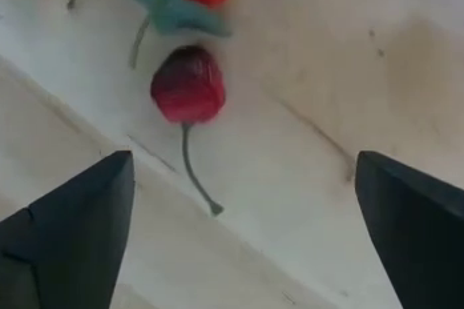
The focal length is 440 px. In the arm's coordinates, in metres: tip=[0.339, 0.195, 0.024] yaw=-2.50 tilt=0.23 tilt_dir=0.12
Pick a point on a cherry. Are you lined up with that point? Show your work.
Cherry: at (188, 85)
Where the gripper would land: (267, 131)
Gap right in the picture ≈ -0.021 m
Gap up in the picture ≈ 0.018 m
Picture right, in the arm's axes = (cos(yaw), sin(yaw)) = (cos(-2.50), sin(-2.50)) = (-0.801, -0.598)
Picture up, in the arm's axes = (-sin(yaw), cos(yaw)) = (0.598, -0.801)
Move = gap right * picture right + gap up * picture up = -0.021 * (-0.801, -0.598) + 0.018 * (0.598, -0.801) = (0.028, -0.002) m
New position = tip + move = (0.339, 0.195) + (0.028, -0.002) = (0.367, 0.193) m
Length of the move = sqrt(0.028^2 + (-0.002)^2) = 0.028 m
Lined up (within 0.02 m)? 0.028 >= 0.02, so no
